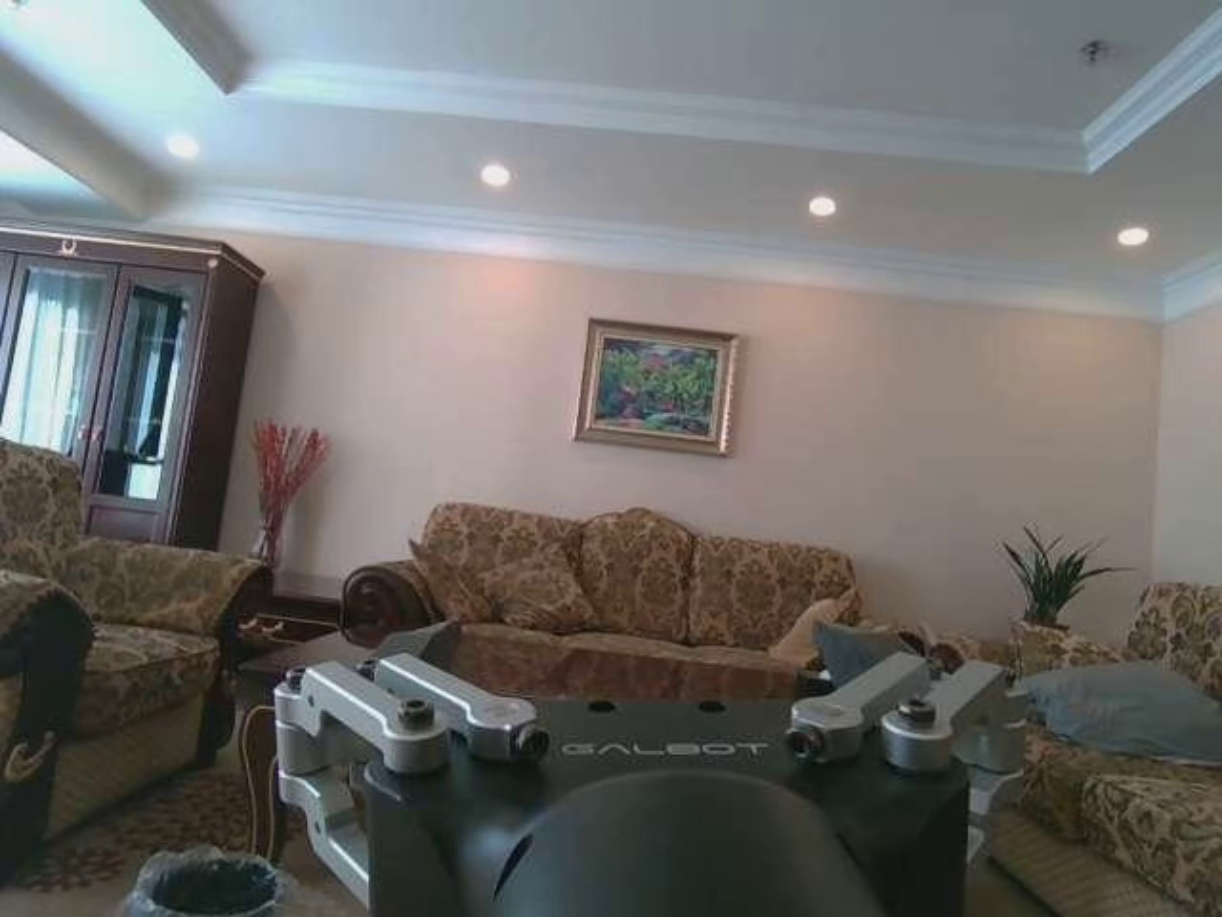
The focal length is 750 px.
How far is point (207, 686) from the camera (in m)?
2.187
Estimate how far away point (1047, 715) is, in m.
2.075
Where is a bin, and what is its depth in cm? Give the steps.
Pixel: (205, 881)
Endpoints: (134, 881), (277, 881)
Apparent size = 277 - 134 = 143 px
True size ≈ 21.3 cm
Depth = focal length * true size / apparent size = 750 * 21.3 / 143 = 111.7 cm
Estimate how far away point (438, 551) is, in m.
3.461
